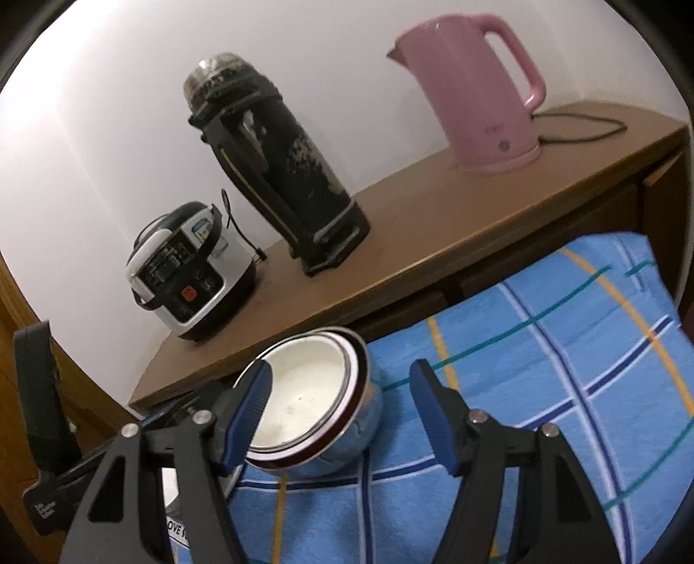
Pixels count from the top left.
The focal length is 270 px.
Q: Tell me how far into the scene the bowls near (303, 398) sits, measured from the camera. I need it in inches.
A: Looks like 8.6 inches.
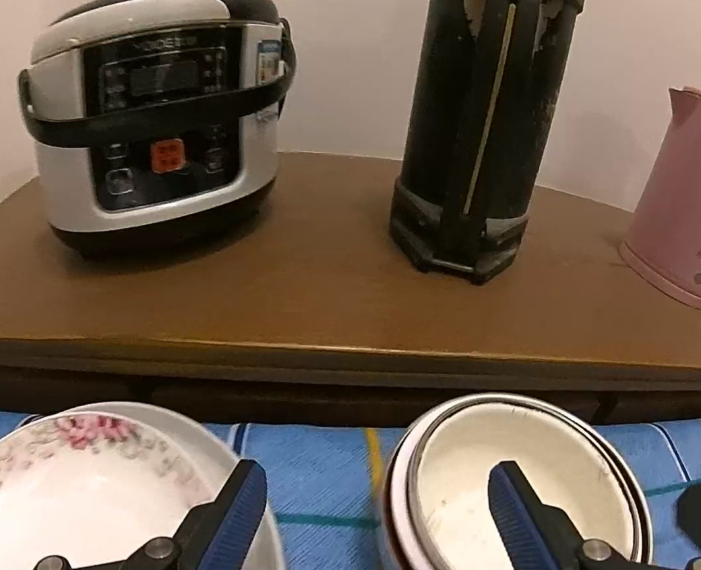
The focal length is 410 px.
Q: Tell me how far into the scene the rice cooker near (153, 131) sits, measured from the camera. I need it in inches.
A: Looks like 8.7 inches.
